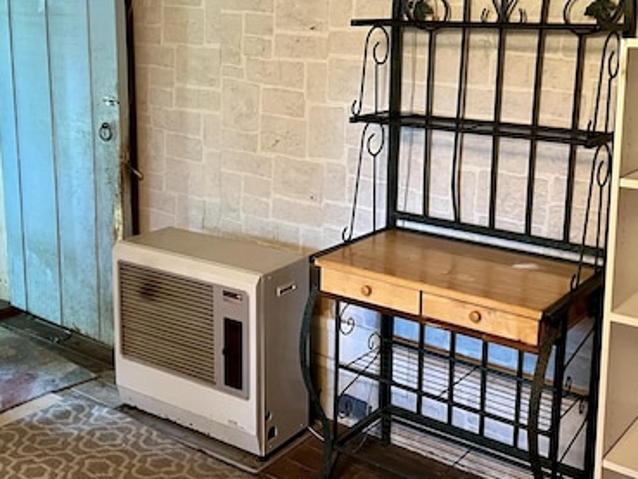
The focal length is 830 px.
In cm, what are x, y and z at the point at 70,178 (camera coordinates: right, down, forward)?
(-116, -28, 389)

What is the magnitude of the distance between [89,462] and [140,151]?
1.39 m

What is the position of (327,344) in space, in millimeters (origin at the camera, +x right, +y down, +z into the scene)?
(33, 399, 3209)

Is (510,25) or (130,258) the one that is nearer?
(510,25)

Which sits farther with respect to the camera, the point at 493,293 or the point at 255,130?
the point at 255,130

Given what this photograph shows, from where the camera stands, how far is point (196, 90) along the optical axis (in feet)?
11.2

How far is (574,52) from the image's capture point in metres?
2.43

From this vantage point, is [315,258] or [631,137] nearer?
[631,137]

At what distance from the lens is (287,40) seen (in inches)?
121

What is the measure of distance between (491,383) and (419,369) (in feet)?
0.84

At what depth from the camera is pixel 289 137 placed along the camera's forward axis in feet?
10.4

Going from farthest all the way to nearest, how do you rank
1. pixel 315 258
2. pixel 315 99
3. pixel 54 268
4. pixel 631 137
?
pixel 54 268, pixel 315 99, pixel 315 258, pixel 631 137

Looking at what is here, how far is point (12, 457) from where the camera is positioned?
303 cm

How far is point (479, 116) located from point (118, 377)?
5.81ft

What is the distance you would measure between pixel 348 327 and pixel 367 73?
939 mm

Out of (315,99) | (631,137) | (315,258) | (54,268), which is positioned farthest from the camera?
(54,268)

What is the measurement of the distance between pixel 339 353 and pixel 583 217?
1098 millimetres

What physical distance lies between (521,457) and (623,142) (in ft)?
3.83

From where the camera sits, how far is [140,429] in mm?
3223

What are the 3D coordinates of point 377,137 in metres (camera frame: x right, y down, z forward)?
(0.21, -0.36, 2.92)

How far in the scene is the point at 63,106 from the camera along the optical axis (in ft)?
12.5

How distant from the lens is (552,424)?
2.50 metres

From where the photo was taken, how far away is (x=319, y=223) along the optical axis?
316 centimetres
